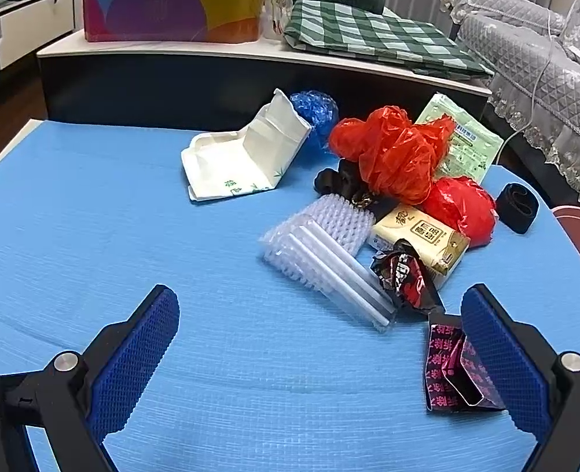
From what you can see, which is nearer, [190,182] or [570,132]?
[190,182]

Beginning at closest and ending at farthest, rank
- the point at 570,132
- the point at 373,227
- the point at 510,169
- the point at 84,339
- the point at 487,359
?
the point at 487,359 < the point at 84,339 < the point at 373,227 < the point at 570,132 < the point at 510,169

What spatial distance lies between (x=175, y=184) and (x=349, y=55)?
0.777 ft

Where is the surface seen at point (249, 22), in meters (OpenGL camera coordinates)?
(-0.052, 0.246, -0.362)

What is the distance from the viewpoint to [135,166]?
0.350 metres

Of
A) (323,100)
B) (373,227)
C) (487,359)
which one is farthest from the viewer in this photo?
(323,100)

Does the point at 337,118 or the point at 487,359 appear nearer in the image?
the point at 487,359

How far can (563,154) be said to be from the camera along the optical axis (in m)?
0.749

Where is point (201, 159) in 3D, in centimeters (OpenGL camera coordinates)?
(-9.1, 7.5, -34.9)

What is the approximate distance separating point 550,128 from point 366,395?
1.009 metres

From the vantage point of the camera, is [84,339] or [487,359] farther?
[84,339]

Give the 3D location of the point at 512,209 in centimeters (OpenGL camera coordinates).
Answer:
(23.5, 2.2, -32.5)

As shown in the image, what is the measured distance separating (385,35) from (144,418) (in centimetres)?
53.4

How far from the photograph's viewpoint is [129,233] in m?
0.283

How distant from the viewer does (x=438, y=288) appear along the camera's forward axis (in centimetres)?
26.6

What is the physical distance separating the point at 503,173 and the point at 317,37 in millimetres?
303

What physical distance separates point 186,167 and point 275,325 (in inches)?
7.01

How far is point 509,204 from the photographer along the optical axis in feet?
1.072

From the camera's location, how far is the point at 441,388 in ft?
0.668

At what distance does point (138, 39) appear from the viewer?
364 millimetres

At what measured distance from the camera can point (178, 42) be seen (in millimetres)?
365

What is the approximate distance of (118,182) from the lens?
0.327 metres

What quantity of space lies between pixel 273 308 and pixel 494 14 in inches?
71.76
